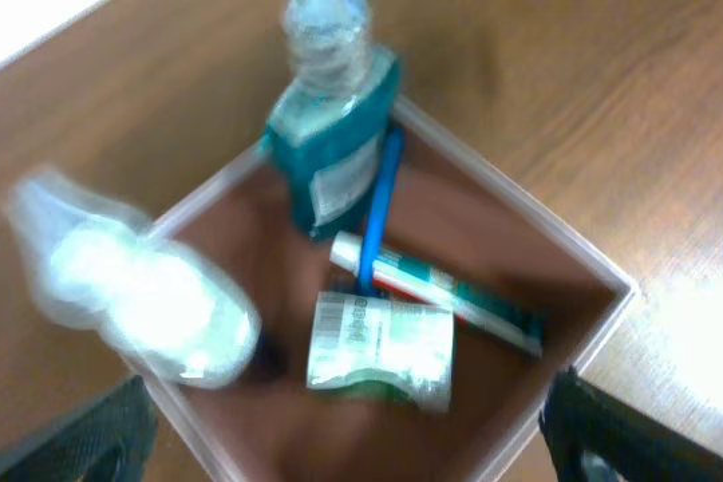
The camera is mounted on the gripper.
To be level with the teal bottle, the gripper must still advance 120 mm.
To reach the container at (268, 433), the hand has to go left.
Before approaching the teal bottle, the arm must first move 9 mm left and 38 mm up.
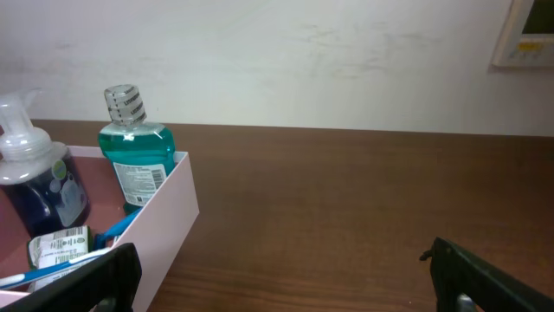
To be level with the teal bottle, the gripper must still advance 187 mm.
To reach the cap at (124, 100), the hand has to go left.
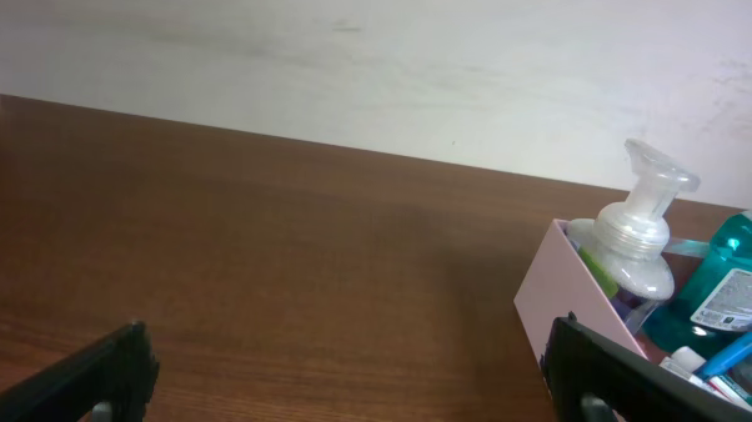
To be level with the teal bottle, the gripper must still advance 175 mm.
To reach the teal bottle, the hand has to go right.
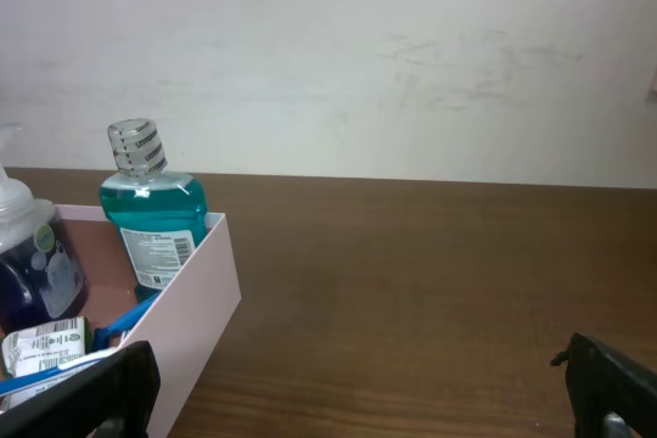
To be level with the cap at (135, 141), the gripper must still advance 191 mm.
To reach the cap at (135, 141), the hand has to go left.
